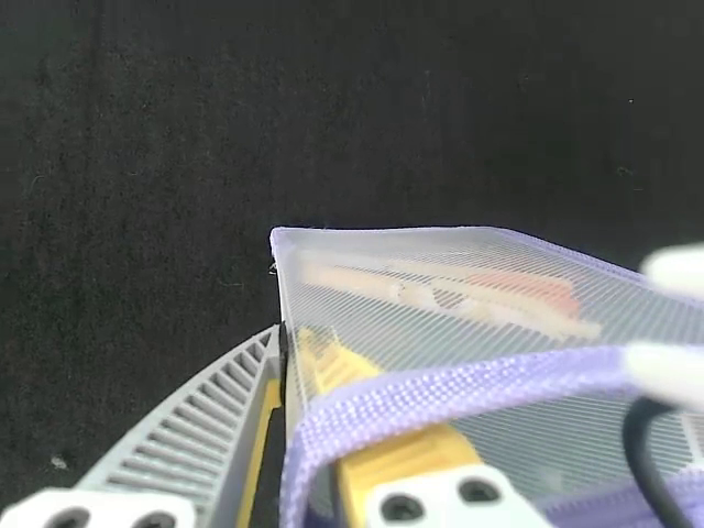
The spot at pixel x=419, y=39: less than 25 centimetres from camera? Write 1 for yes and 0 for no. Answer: 0
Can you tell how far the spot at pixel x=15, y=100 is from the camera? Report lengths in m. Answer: 0.323
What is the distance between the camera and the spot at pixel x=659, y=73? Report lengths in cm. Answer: 32.7
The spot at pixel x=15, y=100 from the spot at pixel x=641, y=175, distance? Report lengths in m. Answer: 0.406
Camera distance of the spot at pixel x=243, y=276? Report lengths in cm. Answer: 30.5
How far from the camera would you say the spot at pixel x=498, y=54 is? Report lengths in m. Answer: 0.327
